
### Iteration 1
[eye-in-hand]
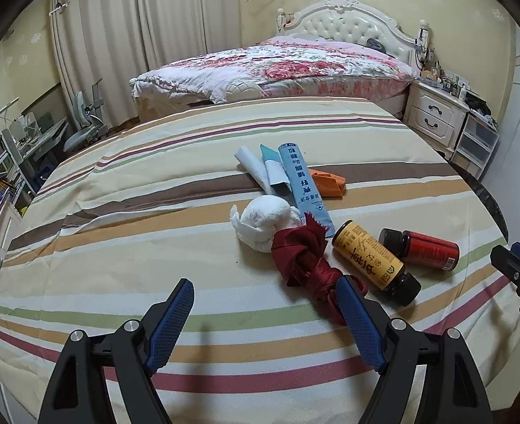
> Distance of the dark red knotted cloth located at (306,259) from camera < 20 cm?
yep
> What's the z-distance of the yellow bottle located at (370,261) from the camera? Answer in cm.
Close to 12.2 cm.
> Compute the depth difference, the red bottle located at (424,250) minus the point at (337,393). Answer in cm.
The red bottle located at (424,250) is farther by 3.6 cm.
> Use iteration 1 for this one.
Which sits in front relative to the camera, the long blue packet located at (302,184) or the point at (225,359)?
The point at (225,359), I think.

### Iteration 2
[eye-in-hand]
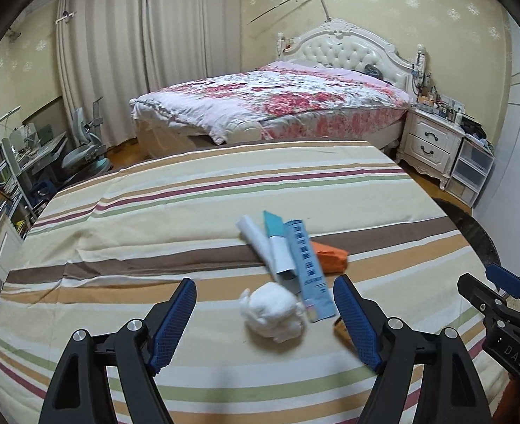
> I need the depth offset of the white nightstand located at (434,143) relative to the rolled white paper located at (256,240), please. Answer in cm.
The white nightstand located at (434,143) sits 104.9 cm further back.
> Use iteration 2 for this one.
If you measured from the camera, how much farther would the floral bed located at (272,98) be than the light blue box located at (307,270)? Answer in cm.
My estimate is 53.2 cm.
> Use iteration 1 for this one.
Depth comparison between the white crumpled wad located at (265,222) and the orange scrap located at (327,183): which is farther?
The orange scrap.

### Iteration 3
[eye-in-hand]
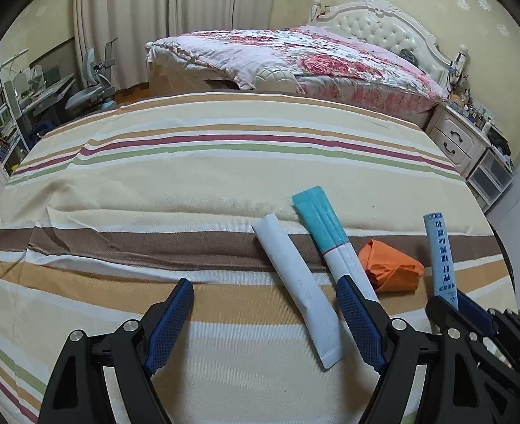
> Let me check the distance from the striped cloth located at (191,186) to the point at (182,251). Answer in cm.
Best guess: 5.8 cm.
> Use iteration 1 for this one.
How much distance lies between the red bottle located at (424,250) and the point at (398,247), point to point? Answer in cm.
Close to 2.2 cm.

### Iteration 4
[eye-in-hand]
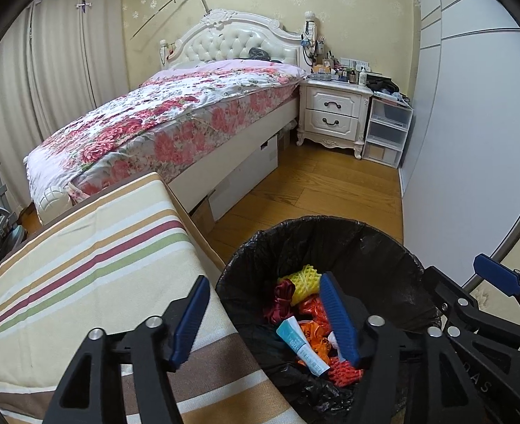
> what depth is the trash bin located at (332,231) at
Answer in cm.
30.1 cm, roughly.
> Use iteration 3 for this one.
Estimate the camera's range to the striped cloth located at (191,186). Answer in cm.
About 16.6 cm.
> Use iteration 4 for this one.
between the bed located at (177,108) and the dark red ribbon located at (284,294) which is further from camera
The bed sits farther back.
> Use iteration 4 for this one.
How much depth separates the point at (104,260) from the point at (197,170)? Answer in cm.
It's 61.4 cm deeper.
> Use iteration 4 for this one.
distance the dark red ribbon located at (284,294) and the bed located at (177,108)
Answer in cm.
roughly 67.4 cm
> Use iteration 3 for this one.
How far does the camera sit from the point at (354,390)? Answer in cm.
I'd estimate 8.0 cm.
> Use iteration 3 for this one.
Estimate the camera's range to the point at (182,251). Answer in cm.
The camera is 13.1 cm from the point at (182,251).
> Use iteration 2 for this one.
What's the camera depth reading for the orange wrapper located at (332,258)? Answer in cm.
18.2 cm or so.
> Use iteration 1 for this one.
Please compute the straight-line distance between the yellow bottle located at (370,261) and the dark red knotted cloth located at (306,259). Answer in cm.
The distance is about 4.3 cm.
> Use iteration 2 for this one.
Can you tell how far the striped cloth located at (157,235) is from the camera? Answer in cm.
Looks like 23.5 cm.
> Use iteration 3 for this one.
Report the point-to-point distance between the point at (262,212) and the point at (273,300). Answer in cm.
About 6.4 cm apart.
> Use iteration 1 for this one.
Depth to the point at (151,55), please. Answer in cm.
Depth: 183.2 cm.
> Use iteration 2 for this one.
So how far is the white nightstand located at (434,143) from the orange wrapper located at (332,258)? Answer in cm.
Best guess: 181.4 cm.
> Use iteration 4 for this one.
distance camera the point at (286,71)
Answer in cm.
The point at (286,71) sits about 121.0 cm away.
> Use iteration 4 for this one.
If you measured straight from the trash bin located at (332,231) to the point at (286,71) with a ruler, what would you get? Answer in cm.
Estimated: 132.8 cm.
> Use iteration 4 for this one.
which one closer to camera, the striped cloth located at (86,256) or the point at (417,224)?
That's the striped cloth located at (86,256).
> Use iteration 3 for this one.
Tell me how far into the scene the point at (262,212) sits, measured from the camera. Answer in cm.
Its depth is about 15.4 cm.
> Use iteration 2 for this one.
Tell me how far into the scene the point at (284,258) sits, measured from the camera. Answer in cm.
Estimated at 17.4 cm.
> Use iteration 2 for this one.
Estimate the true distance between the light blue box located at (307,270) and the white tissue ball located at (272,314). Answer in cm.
I get 5.4 cm.
